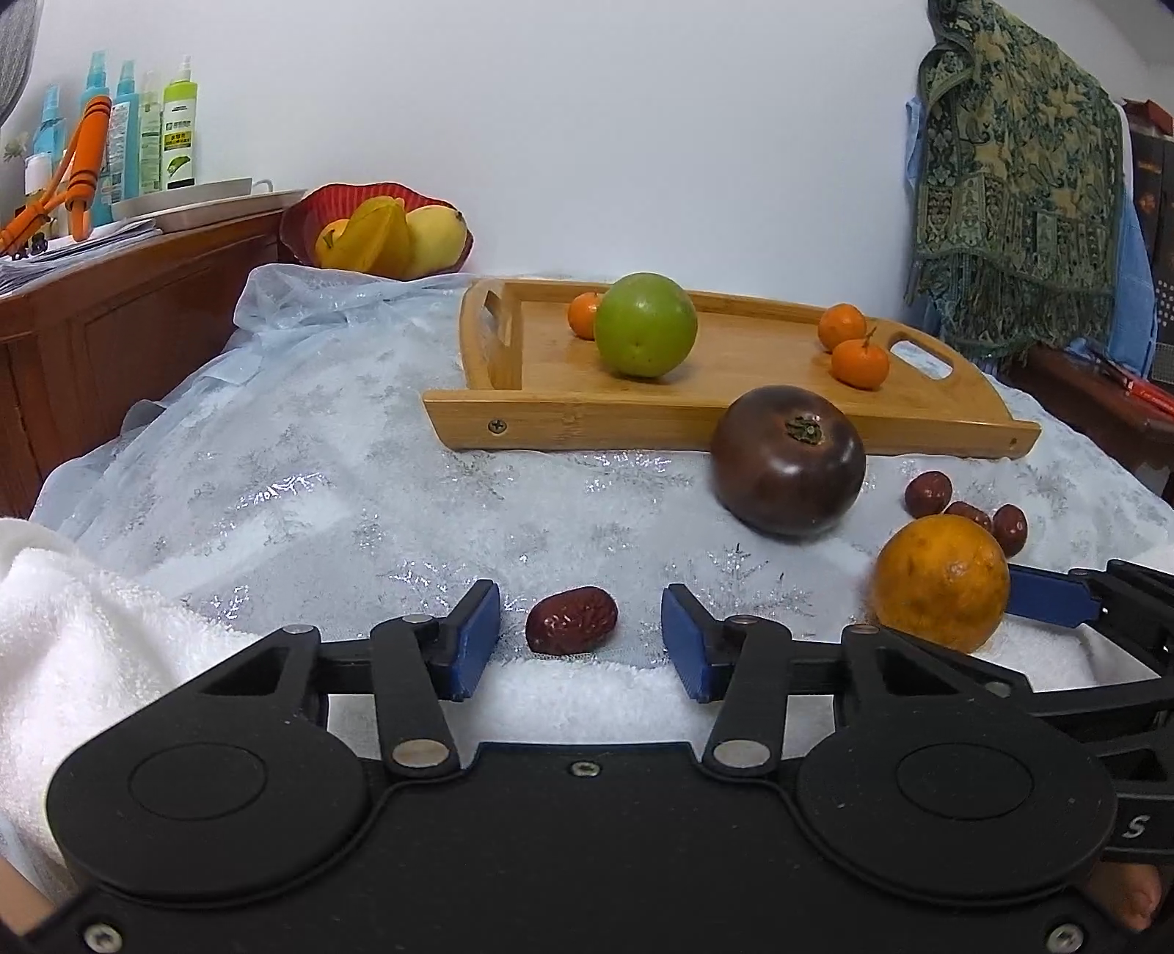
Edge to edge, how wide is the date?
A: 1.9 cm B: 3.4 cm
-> A
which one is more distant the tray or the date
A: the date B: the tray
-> B
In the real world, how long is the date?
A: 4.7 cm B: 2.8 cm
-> B
